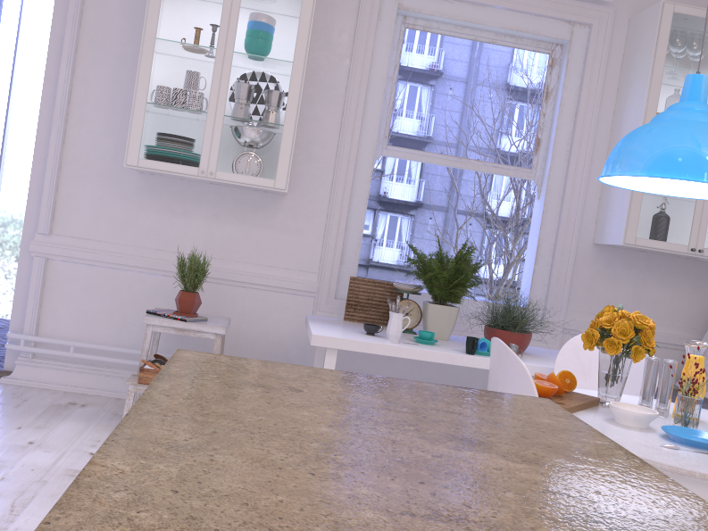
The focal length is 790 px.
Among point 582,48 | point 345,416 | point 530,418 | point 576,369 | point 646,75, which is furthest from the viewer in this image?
point 582,48

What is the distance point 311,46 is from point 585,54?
1.59m

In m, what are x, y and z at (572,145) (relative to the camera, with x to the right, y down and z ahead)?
(1.26, -0.70, 4.57)

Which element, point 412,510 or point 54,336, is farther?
point 54,336

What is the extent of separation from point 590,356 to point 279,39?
215 cm

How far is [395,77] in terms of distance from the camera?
458 cm

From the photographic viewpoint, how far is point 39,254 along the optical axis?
4.30 m

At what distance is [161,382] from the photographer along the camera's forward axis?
3.49ft

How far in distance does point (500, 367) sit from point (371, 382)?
1027 mm

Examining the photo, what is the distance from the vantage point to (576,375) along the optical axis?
3.38 meters

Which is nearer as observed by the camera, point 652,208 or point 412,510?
point 412,510

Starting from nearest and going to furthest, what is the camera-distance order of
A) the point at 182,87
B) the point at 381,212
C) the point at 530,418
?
the point at 530,418 < the point at 182,87 < the point at 381,212

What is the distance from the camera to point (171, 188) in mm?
4355

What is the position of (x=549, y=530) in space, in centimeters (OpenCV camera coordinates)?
(18, 24, 71)

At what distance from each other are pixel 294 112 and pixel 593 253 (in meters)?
1.94

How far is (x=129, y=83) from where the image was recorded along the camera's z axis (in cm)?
430

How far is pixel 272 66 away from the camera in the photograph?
398cm

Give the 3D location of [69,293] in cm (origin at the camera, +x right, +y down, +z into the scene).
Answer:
(-156, 15, 434)

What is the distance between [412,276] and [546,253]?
333 centimetres

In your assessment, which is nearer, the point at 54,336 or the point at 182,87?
the point at 182,87

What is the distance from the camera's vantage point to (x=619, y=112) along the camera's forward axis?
4502mm

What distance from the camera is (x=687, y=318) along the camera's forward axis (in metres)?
4.69

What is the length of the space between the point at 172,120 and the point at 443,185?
14.2ft
